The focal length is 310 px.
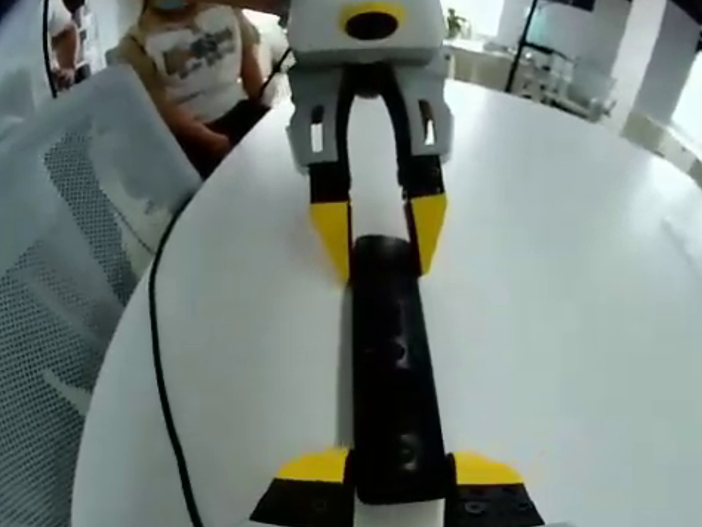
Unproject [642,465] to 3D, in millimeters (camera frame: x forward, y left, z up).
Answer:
(99, -179, -125)

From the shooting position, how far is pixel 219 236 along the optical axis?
0.23 meters

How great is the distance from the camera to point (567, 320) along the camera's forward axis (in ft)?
0.57

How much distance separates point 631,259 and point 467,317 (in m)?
0.21

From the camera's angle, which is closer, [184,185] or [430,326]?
[430,326]

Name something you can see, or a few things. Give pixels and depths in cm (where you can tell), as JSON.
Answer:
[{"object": "round white table", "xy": [590, 305], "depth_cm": 18.1}, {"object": "long black plastic remote control", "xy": [391, 376], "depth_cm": 12.5}, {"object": "cable", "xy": [165, 406]}, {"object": "chair", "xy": [24, 305]}]

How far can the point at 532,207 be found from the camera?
0.26 m

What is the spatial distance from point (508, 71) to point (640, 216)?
167.6cm

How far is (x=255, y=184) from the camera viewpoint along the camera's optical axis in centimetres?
27.1

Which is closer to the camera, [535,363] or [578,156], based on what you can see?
[535,363]

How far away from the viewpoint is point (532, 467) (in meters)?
0.12

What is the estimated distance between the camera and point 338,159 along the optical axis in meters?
0.17

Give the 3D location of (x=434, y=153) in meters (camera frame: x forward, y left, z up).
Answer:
(0.163, -0.045, 0.062)

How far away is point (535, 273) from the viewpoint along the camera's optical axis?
0.20 metres

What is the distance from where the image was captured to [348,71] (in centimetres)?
16.2

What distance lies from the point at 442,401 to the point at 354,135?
0.30 meters

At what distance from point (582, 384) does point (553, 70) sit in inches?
84.20

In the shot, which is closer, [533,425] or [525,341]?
[533,425]
